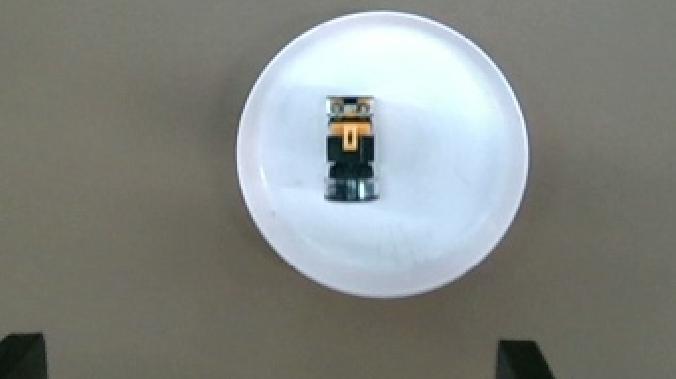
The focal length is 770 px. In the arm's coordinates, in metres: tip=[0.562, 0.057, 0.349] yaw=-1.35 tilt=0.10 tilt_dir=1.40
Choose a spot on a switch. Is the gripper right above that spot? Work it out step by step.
Switch: pixel (352, 149)
Where the gripper would land: (354, 139)
Error right in the image ≈ 0.000 m
Error up in the image ≈ -0.006 m
Image right, in the arm's axes = (cos(yaw), sin(yaw)) = (cos(-1.35), sin(-1.35)) = (0.219, -0.976)
Image up, in the arm's axes = (-sin(yaw), cos(yaw)) = (0.976, 0.219)
Move = error right × image right + error up × image up = 0.000 × (0.219, -0.976) + (-0.006) × (0.976, 0.219) = (-0.006, -0.001) m
Goal = tip + move = (0.562, 0.057) + (-0.006, -0.001) = (0.556, 0.056) m
Length of the move = √((-0.006)² + (-0.001)²) = 0.006 m
Lined up (within 0.02 m)? 0.006 < 0.02, so yes
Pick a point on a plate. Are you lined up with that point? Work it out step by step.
Plate: pixel (461, 196)
Where the gripper would land: (354, 139)
Error right in the image ≈ 0.068 m
Error up in the image ≈ -0.042 m
Image right, in the arm's axes = (cos(yaw), sin(yaw)) = (cos(-1.35), sin(-1.35)) = (0.219, -0.976)
Image up, in the arm's axes = (-sin(yaw), cos(yaw)) = (0.976, 0.219)
Move = error right × image right + error up × image up = 0.068 × (0.219, -0.976) + (-0.042) × (0.976, 0.219) = (-0.026, -0.076) m
Goal = tip + move = (0.562, 0.057) + (-0.026, -0.076) = (0.536, -0.019) m
Length of the move = √((-0.026)² + (-0.076)²) = 0.080 m
Lined up (within 0.02 m)? 0.080 ≥ 0.02, so no
